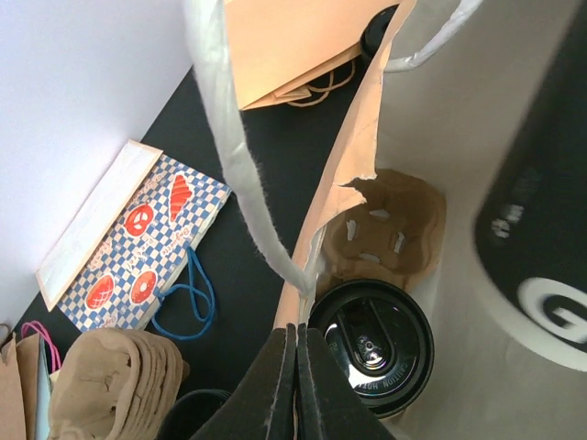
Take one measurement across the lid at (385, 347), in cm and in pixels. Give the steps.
Physical size ~ 8.4 cm
Edges: (342, 284), (418, 394)
Size in pixels = sqrt((418 - 342)**2 + (394 - 284)**2) = 134 px
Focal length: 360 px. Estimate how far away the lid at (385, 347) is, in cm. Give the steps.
Depth = focal length * physical size / size in pixels = 360 * 8.4 / 134 = 22.6 cm
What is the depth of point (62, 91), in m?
0.53
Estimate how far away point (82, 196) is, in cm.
61.0
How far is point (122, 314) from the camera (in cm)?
47.3
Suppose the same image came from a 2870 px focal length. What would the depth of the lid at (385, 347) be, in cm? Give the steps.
Depth = focal length * physical size / size in pixels = 2870 * 8.4 / 134 = 179.9 cm
